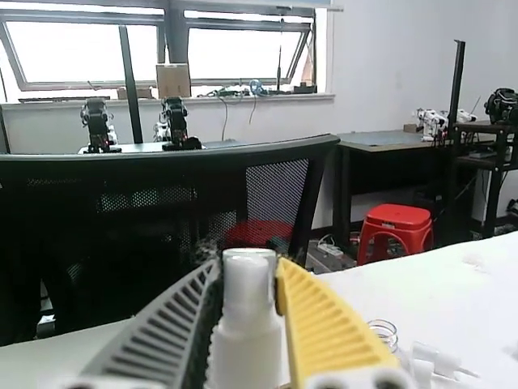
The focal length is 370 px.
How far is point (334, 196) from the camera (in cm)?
211.7
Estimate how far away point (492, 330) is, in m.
0.36
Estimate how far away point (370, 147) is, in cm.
181.1
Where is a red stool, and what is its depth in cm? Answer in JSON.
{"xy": [403, 223], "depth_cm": 157.3}
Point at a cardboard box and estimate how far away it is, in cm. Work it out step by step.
Pixel: (173, 79)
Edges: (157, 81), (189, 79)
Size in pixels = sqrt((189 - 157)**2 + (81 - 79)**2) = 32 px
Physical size ~ 15.2 cm
Distance = focal length * physical size / size in pixels = 370 * 15.2 / 32 = 175.8 cm
